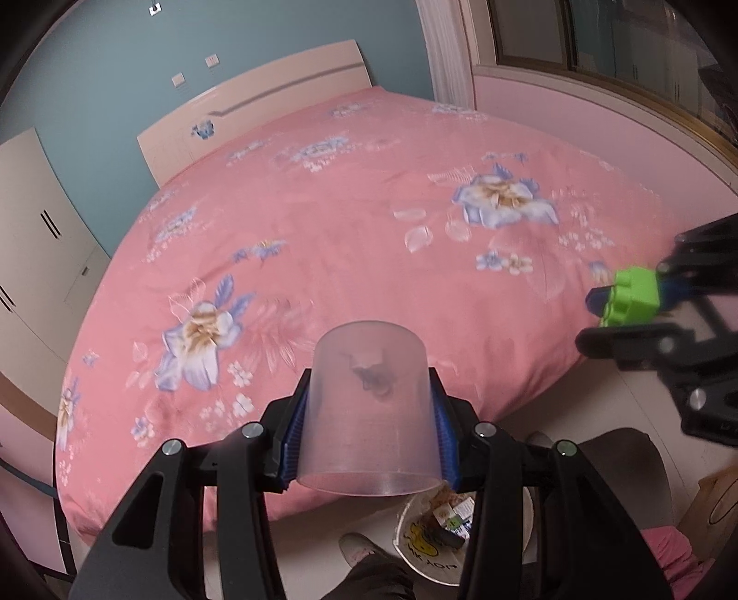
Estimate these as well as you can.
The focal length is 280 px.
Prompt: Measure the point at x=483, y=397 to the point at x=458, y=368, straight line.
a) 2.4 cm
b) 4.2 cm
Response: b

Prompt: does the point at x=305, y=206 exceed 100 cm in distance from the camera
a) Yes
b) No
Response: b

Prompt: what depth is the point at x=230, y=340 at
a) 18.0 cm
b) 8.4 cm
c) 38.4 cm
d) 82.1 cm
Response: c

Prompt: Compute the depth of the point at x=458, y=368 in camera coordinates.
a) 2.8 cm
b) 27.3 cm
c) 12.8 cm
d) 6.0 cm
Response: b

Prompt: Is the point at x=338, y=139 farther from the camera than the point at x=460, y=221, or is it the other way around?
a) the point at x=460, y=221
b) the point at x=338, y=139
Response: b

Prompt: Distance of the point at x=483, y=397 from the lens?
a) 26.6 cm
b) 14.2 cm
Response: a

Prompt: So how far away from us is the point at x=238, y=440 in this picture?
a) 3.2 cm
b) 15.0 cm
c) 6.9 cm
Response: c

